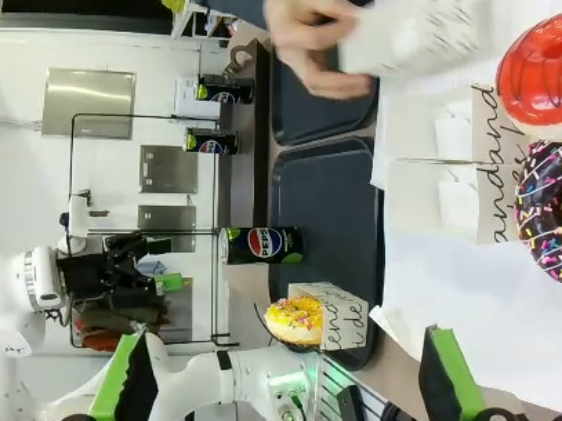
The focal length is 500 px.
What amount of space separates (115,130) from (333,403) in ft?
10.24

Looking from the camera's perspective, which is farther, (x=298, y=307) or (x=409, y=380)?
(x=298, y=307)

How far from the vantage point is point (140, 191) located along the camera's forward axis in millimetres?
3658

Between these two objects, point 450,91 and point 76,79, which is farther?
point 76,79

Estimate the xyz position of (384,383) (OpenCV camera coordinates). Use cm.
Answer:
(10.9, 18.1, 49.5)

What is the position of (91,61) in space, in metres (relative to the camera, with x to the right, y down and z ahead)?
(-1.420, -1.116, 3.458)

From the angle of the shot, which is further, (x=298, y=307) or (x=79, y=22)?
(x=79, y=22)

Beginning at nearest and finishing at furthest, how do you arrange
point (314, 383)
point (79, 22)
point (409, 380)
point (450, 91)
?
point (450, 91) → point (409, 380) → point (314, 383) → point (79, 22)

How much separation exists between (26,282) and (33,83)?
10.720ft

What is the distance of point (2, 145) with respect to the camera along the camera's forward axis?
3.30 metres

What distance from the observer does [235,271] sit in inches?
41.45

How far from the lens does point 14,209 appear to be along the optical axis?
132.53 inches

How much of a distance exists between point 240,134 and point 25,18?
3.19 m

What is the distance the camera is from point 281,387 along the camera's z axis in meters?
1.01

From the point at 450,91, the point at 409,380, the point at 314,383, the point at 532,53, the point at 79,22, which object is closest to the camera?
the point at 532,53

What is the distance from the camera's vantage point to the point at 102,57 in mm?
3482

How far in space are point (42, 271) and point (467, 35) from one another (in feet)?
1.86

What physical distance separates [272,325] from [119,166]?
3294 mm

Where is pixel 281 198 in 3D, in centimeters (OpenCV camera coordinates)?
(0.0, -1.9, 78.7)

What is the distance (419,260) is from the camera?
41.4 centimetres

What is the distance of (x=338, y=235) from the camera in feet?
1.97

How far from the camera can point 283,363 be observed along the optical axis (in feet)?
3.46

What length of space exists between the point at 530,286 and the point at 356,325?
0.784ft
